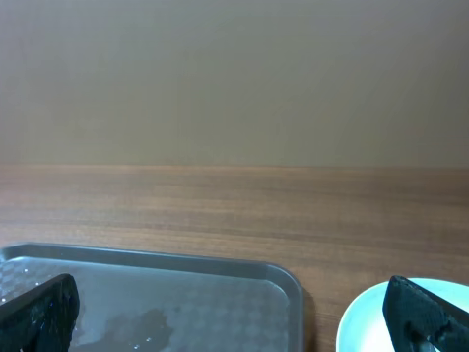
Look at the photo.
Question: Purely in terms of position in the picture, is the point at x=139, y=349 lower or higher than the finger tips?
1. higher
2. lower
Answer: 2

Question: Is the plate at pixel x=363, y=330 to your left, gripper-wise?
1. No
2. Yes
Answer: 1

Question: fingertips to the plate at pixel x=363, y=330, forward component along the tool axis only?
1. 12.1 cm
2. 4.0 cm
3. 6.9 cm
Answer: 1

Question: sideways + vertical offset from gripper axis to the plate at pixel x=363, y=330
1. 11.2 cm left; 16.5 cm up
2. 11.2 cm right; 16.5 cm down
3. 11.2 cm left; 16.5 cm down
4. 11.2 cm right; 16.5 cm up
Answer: 2

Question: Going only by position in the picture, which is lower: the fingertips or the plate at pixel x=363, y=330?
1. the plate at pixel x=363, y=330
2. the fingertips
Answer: 1

